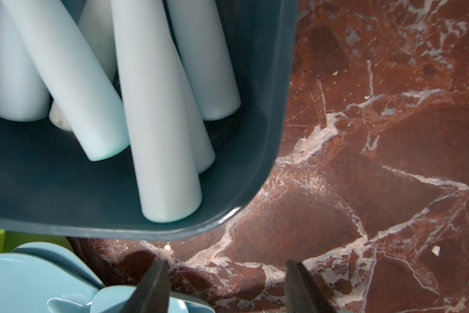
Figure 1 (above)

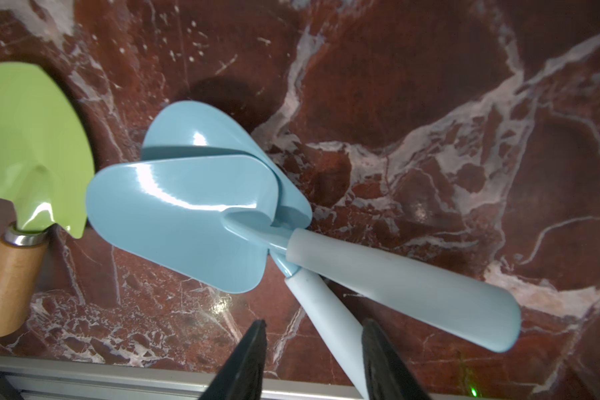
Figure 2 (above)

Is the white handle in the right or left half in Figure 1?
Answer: left
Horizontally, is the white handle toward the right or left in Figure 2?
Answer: right
